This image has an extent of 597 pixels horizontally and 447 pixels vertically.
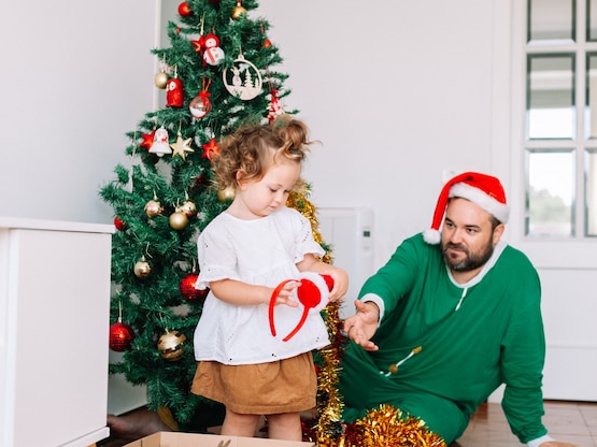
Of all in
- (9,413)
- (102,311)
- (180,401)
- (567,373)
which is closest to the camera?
(9,413)

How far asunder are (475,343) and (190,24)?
4.41ft

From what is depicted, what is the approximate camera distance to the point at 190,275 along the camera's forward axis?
2.13 metres

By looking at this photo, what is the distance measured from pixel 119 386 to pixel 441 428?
44.8 inches

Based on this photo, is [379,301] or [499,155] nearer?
[379,301]

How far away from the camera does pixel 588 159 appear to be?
3.35 metres

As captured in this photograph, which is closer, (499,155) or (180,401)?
(180,401)

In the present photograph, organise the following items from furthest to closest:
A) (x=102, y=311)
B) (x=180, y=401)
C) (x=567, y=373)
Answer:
(x=567, y=373) → (x=180, y=401) → (x=102, y=311)

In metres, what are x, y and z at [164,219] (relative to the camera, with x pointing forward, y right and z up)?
(2.14, -0.39, 0.01)

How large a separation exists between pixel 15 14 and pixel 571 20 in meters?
2.46

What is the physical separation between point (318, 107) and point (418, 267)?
129cm

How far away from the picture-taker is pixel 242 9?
2216mm

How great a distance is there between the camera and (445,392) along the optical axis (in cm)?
235

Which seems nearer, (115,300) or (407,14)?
(115,300)

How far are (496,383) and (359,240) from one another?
1131 mm

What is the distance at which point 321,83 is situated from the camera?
3489 mm

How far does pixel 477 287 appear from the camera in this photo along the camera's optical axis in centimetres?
235

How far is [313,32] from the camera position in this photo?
3.50 m

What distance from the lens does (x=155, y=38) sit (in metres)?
2.80

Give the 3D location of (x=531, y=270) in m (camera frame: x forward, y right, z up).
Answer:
(2.37, 0.76, -0.15)

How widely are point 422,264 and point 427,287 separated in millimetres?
77

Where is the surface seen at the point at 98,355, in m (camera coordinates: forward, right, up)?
(1.78, -0.48, -0.32)

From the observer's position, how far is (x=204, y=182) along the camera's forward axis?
88.6 inches
